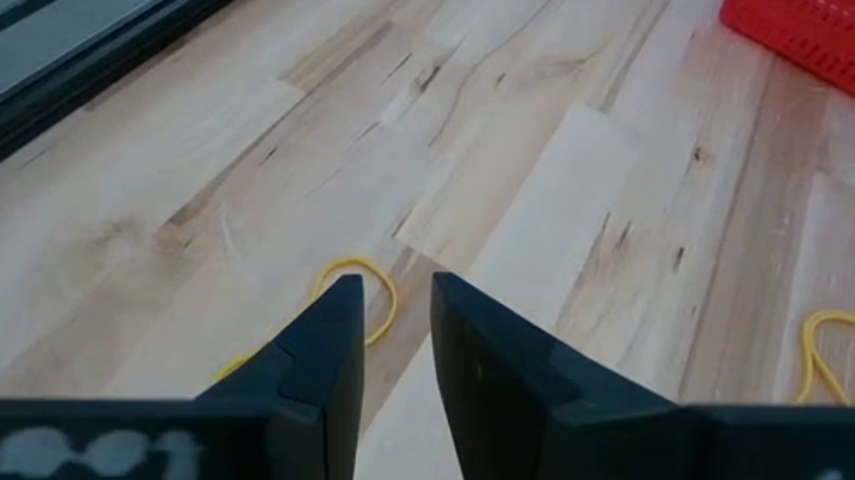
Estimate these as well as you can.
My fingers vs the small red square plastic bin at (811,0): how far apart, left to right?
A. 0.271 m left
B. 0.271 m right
B
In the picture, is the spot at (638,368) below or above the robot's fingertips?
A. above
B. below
B
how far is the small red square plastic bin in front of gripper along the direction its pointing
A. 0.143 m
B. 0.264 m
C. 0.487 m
B
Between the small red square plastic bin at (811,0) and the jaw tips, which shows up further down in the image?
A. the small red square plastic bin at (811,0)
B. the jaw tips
B
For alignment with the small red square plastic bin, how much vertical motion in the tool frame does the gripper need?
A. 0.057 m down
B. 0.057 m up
B
